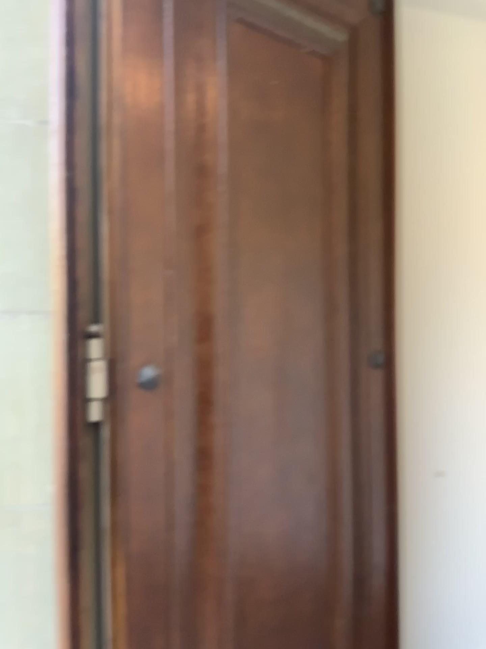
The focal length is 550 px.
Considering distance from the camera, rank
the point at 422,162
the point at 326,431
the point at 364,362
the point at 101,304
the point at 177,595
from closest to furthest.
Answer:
1. the point at 101,304
2. the point at 177,595
3. the point at 326,431
4. the point at 364,362
5. the point at 422,162

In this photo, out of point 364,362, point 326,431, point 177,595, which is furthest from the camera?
point 364,362

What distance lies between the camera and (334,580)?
6.06 ft

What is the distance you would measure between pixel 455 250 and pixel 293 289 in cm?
102

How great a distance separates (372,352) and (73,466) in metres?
1.14

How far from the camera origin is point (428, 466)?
2340 millimetres

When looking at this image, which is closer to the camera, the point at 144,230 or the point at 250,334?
the point at 144,230

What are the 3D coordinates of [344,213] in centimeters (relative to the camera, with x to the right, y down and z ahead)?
(36, -36, 191)

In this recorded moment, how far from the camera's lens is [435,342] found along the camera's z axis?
92.7 inches

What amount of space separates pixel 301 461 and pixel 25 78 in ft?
4.47

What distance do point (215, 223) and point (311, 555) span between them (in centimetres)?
110

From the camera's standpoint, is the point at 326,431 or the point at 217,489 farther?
the point at 326,431

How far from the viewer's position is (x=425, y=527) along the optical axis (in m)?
2.34

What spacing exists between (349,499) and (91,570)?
925mm

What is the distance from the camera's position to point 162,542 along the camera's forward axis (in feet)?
4.61

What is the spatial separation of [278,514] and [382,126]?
55.5 inches

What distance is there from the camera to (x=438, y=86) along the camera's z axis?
2.35 m

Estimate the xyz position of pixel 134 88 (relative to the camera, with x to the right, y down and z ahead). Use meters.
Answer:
(-0.27, -0.57, 1.37)

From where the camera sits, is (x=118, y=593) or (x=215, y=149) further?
(x=215, y=149)

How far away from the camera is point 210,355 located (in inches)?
59.1

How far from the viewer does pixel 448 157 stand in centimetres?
237

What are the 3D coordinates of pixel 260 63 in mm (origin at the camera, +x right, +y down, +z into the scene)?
(56, -761, 1648)

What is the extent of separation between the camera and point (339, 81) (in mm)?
1894
